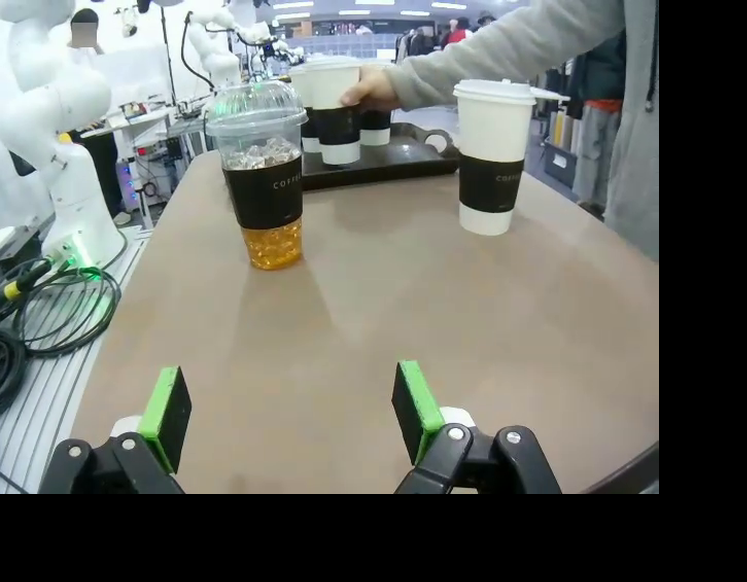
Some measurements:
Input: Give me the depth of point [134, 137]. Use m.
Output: 2.32 meters
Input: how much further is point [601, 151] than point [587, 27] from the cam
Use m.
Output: 1.78 meters
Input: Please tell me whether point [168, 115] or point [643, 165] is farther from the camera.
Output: point [168, 115]
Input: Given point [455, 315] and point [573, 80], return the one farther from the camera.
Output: point [573, 80]
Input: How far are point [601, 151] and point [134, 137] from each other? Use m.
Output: 3.39 meters
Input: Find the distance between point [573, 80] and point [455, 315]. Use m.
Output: 2.71 meters
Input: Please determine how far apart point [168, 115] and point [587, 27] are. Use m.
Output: 2.42 meters
